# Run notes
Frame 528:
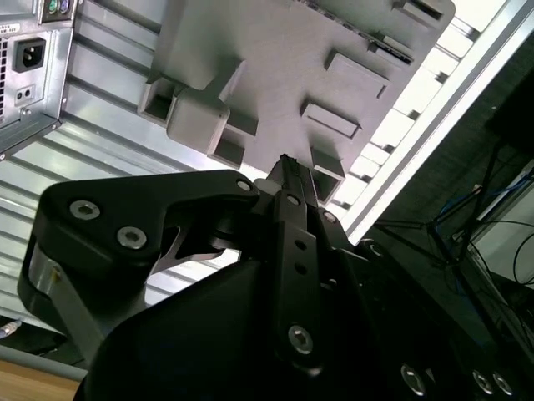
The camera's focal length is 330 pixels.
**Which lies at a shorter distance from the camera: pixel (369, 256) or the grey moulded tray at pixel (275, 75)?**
pixel (369, 256)

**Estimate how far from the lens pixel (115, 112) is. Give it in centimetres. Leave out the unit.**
33.1

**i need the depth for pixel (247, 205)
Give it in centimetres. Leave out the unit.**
11.4

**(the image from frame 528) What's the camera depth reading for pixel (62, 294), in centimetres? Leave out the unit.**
7.3

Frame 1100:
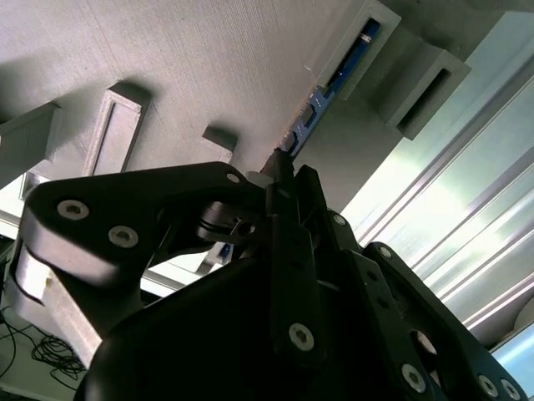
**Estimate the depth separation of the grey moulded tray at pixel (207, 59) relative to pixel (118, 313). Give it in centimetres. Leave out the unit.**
8.3

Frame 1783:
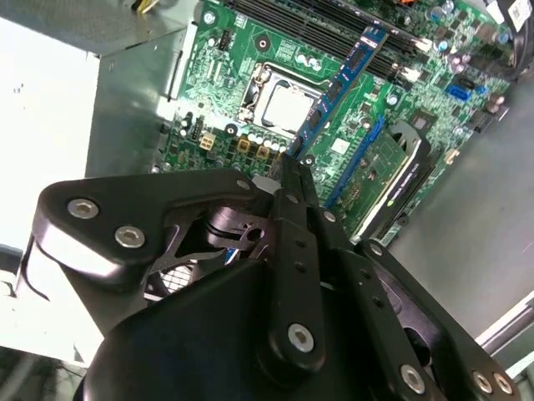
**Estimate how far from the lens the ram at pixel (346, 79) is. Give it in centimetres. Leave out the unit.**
16.1

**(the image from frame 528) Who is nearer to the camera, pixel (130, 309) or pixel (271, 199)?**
pixel (130, 309)

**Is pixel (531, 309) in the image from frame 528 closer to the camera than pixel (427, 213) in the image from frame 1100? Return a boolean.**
false

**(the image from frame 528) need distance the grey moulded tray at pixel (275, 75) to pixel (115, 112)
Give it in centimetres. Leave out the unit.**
16.6

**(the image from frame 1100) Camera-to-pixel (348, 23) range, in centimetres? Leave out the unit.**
12.7

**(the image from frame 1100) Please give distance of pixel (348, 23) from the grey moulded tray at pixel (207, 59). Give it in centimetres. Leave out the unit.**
6.3

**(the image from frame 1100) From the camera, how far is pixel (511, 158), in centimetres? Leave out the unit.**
17.9

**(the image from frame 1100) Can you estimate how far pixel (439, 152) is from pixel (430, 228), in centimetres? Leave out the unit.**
5.2

